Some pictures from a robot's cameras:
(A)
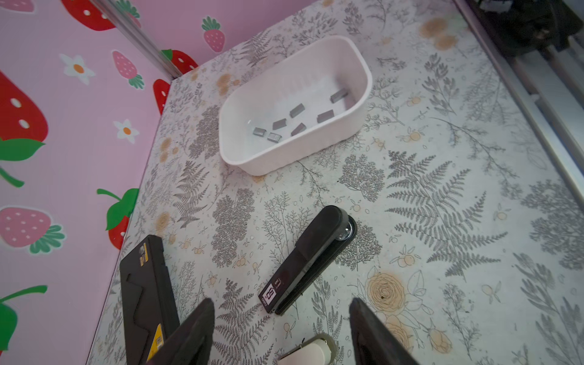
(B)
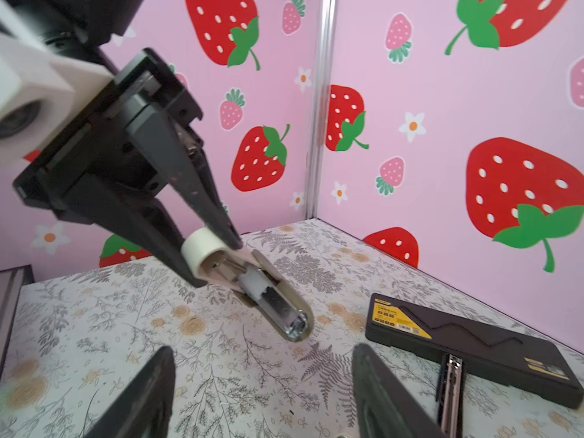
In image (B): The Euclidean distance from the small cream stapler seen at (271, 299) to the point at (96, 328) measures 38.3 cm.
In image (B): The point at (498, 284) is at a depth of 59.7 cm.
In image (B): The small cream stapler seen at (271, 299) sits 19.4 cm from the camera.
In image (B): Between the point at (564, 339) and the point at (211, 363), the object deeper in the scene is the point at (564, 339).
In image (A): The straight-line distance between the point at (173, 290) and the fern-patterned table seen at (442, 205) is 42.2 cm.
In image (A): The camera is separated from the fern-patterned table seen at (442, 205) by 23.9 cm.
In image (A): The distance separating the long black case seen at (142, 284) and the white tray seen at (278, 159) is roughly 31.4 cm.
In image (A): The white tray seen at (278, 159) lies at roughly 32.1 cm from the camera.
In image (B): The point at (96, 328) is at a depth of 42.9 cm.
